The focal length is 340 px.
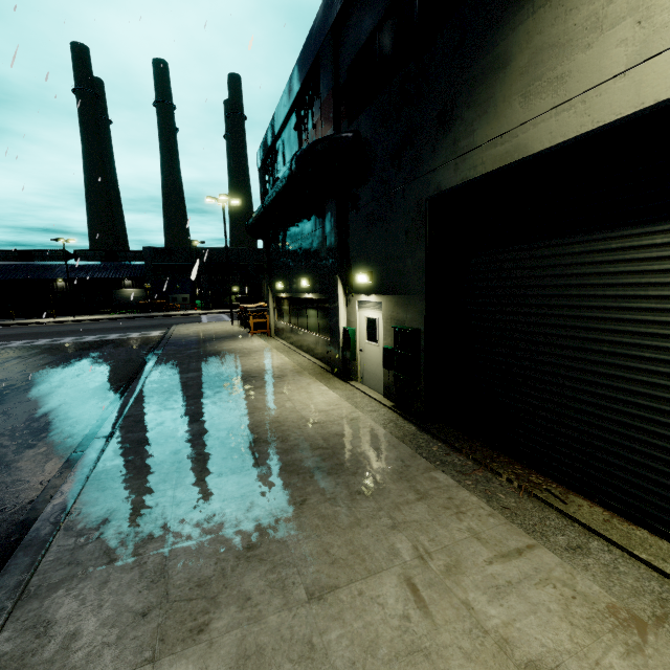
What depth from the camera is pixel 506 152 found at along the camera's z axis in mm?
4816

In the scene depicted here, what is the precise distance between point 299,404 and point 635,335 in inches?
251

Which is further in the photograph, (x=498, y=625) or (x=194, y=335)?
(x=194, y=335)

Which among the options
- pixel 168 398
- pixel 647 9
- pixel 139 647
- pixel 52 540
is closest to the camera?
pixel 139 647

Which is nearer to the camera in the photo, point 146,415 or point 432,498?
point 432,498

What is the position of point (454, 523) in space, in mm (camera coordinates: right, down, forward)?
(1420, 2239, 3969)

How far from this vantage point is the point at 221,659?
2600mm

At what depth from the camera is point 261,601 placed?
3068 millimetres

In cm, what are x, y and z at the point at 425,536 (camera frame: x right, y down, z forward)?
(102, 228, 379)

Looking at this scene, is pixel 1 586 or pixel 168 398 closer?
pixel 1 586

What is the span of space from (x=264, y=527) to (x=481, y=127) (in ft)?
21.1

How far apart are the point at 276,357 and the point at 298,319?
9.06 feet

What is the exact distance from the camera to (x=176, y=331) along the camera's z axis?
80.3 feet

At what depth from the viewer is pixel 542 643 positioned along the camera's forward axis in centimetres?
263

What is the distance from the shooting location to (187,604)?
10.0 ft

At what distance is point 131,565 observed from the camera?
352 cm

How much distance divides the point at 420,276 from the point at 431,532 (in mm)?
4660

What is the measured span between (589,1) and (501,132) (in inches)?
56.3

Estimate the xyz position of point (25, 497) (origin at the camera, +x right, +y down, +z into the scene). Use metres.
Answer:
(-4.83, 2.54, 5.23)

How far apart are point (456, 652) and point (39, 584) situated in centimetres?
395

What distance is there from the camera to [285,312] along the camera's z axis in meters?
18.4

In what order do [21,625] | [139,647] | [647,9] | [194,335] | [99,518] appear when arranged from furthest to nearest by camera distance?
[194,335]
[99,518]
[647,9]
[21,625]
[139,647]

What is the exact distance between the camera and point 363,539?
12.4 feet
